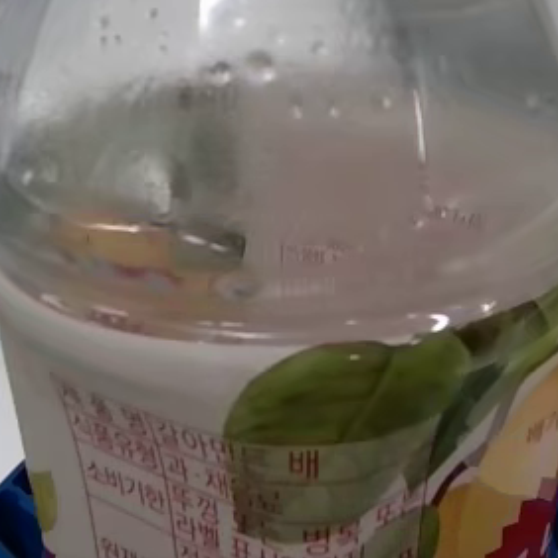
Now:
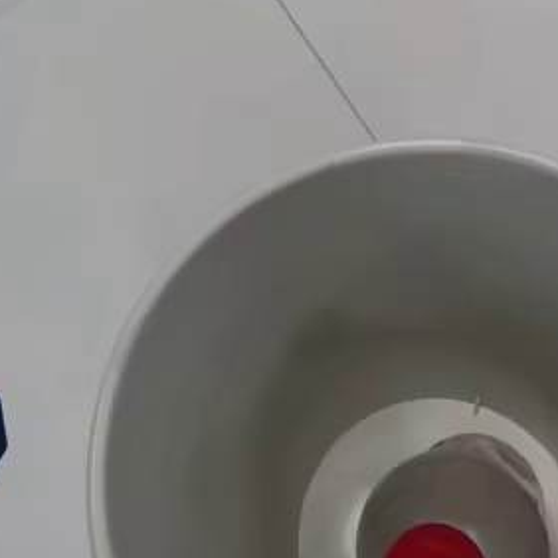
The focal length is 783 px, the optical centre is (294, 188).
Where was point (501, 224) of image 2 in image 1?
out of view
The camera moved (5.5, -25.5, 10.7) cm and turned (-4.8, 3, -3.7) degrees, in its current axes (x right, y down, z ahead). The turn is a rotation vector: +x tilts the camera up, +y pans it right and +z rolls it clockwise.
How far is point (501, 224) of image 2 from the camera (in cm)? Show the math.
Same point in image 1: out of view, so can't triangulate
Estimated depth: about 30.1 cm
